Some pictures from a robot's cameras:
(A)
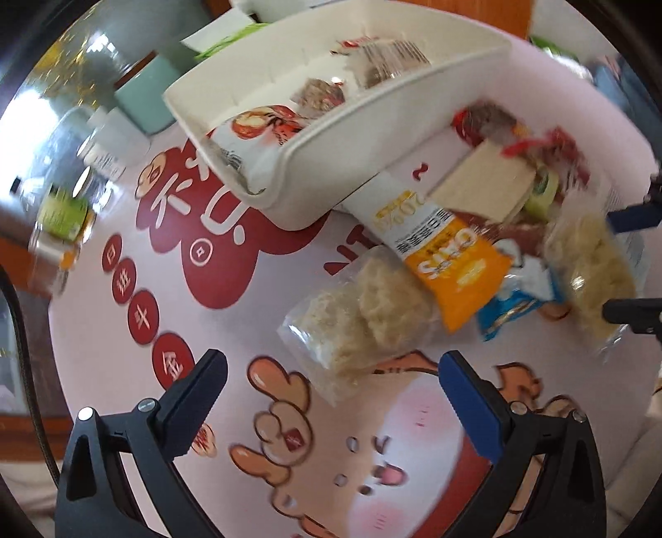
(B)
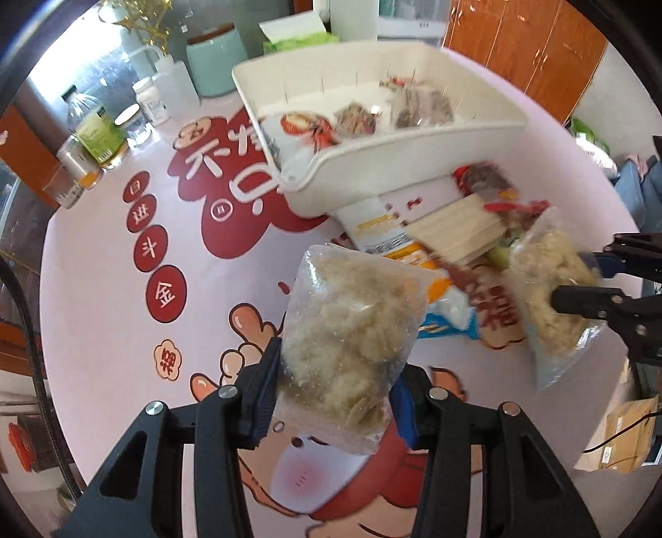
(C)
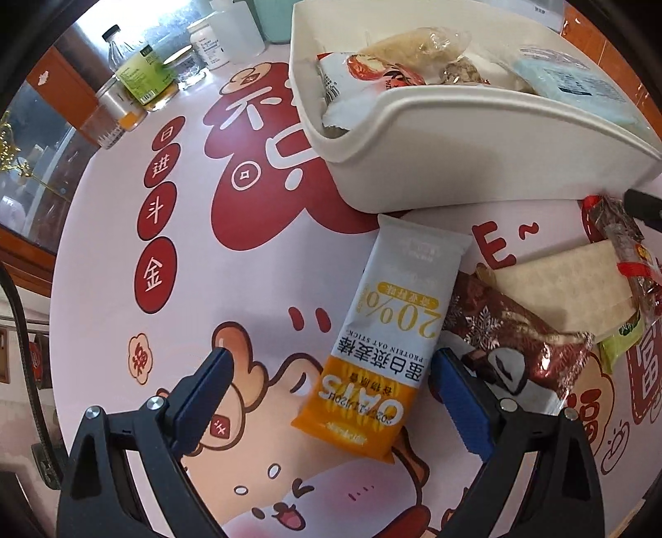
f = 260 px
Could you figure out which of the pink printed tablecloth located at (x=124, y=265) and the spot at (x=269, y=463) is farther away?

the pink printed tablecloth located at (x=124, y=265)

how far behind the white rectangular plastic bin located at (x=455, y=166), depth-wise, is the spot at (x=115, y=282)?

8.0 cm

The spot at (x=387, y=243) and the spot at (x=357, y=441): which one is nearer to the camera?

the spot at (x=357, y=441)

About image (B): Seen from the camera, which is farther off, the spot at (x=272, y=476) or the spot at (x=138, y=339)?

the spot at (x=138, y=339)

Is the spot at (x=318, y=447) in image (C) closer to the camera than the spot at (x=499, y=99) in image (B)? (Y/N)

Y

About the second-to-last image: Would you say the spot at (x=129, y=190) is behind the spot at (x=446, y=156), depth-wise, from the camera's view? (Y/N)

Y

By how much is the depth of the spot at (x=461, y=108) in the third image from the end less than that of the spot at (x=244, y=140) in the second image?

11.1 cm

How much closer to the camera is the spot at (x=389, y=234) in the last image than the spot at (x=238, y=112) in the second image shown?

18.7 cm

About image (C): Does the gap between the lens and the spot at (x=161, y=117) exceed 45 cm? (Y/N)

N

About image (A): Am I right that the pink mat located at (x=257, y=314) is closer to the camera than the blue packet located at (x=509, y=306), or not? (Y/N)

N

